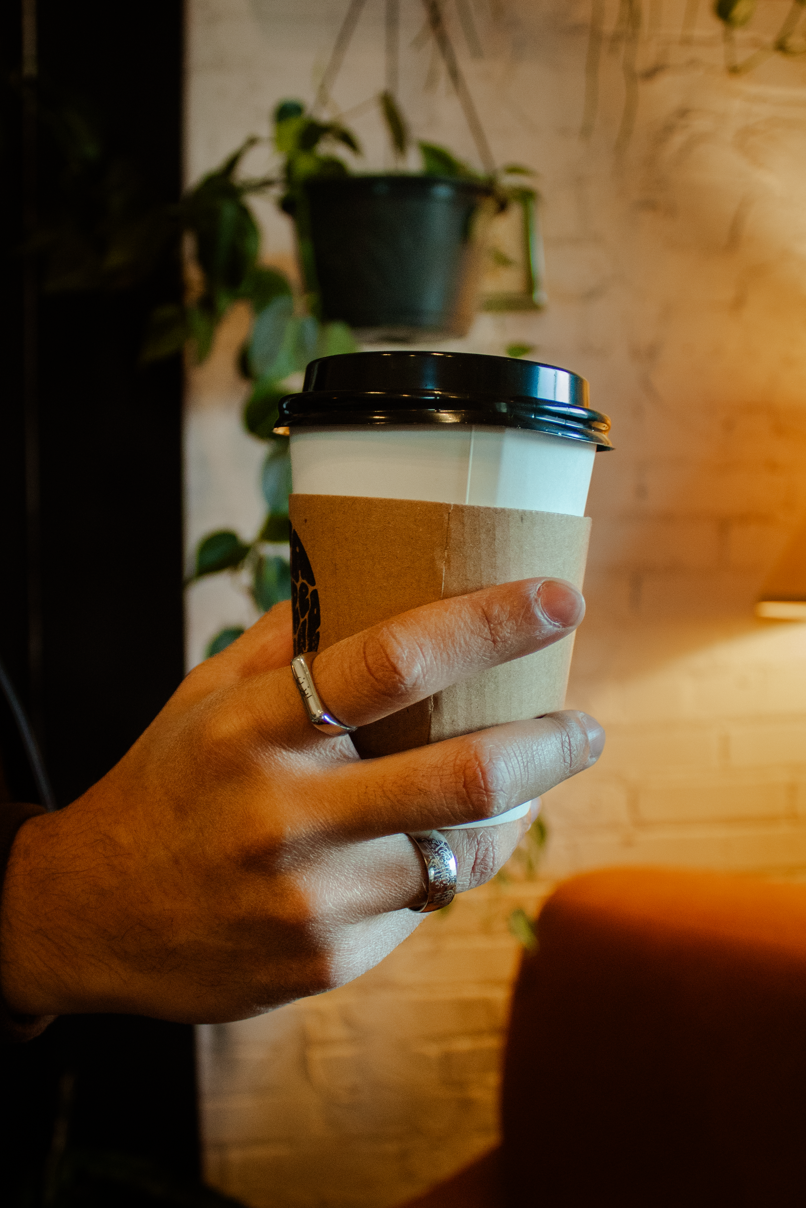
Query: How far away does the kraft paper sleeve seen at (419, 571) sit from the point where this was shot?
Result: From where the picture was taken, the kraft paper sleeve seen at (419, 571) is about 29.6 cm away.
Query: How wide is the kraft paper sleeve seen at (419, 571), so I know how far to open the claw?
Result: In reality, the kraft paper sleeve seen at (419, 571) is 8.5 cm wide.
Query: Let me know the length of the white paper cup seen at (439, 467).
Result: End to end, the white paper cup seen at (439, 467) spans about 12.8 cm.
